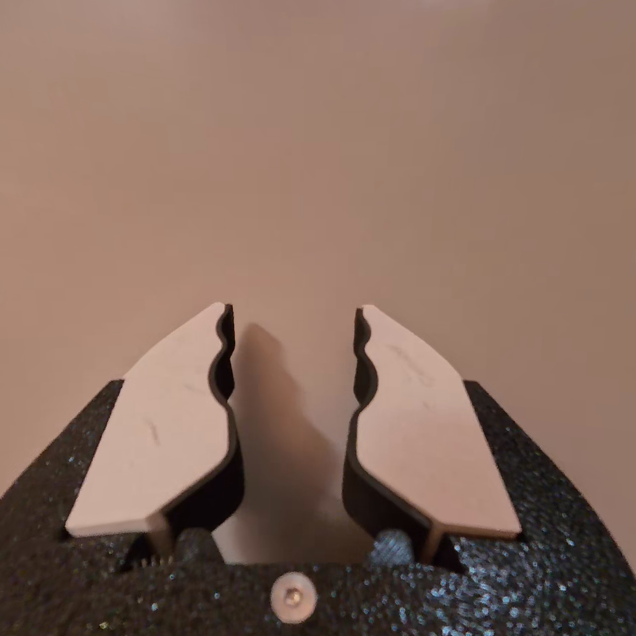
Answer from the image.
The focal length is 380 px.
Prompt: If you measured from the camera, would the surface at 253,349 or the surface at 516,194 be closer?
Response: The surface at 253,349.

Prompt: The surface at 253,511 is how far from the surface at 59,339?
Response: 11.1 centimetres.

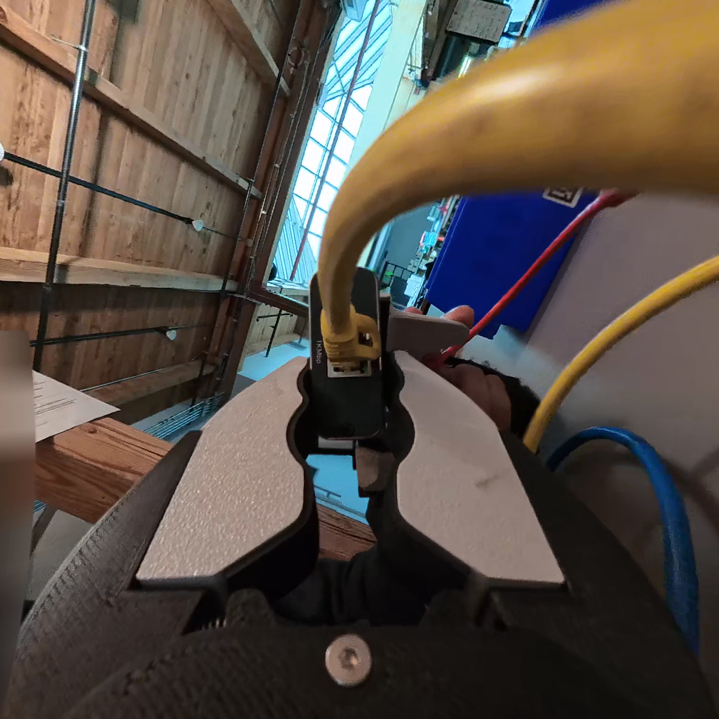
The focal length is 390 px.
Prompt: If you measured from the camera, would the surface at 280,38 or the surface at 545,417 be closer?
Response: The surface at 545,417.

Prompt: The surface at 81,330 is how far from the surface at 545,417?
Response: 419.2 centimetres.

